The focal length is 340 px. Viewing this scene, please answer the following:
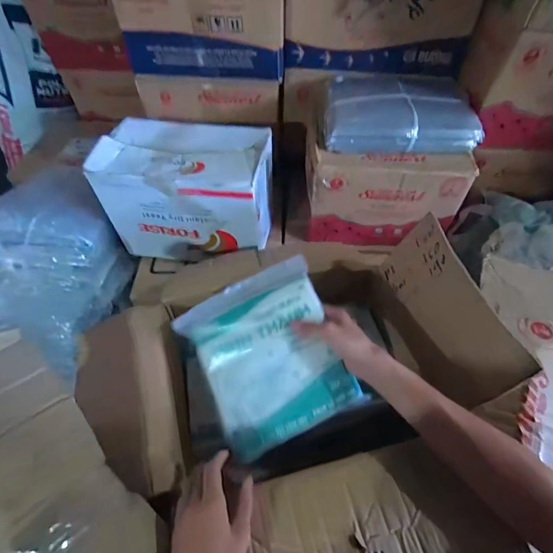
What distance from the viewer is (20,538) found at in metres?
0.34

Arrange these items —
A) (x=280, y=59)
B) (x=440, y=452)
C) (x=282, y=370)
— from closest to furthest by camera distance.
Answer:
(x=440, y=452) → (x=282, y=370) → (x=280, y=59)

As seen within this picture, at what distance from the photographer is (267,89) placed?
817mm

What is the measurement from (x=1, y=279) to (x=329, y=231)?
72.4 cm

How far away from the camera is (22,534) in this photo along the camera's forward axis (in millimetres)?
342

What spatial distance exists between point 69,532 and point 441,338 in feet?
1.64

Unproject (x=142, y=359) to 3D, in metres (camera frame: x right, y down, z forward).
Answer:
(-0.203, 0.126, 0.534)

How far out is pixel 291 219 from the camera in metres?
0.94

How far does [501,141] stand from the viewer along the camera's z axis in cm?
80.1

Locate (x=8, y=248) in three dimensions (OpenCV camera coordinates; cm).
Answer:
(-54.5, -5.7, 72.8)

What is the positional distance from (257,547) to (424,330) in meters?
0.36

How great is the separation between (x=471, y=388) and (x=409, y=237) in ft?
0.84

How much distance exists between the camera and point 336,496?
0.42m

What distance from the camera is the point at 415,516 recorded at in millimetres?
402

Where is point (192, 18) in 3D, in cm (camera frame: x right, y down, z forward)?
(-17.1, -52.7, 70.7)

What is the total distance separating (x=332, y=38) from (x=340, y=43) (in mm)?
21

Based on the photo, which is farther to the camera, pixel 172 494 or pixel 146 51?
pixel 146 51

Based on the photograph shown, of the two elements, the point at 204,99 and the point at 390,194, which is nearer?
the point at 390,194

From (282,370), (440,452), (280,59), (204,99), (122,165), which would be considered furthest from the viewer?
(204,99)

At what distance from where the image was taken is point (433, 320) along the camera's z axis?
512 millimetres

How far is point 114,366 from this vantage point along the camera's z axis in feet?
1.72

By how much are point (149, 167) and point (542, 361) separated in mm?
743

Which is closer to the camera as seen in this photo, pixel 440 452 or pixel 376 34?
pixel 440 452
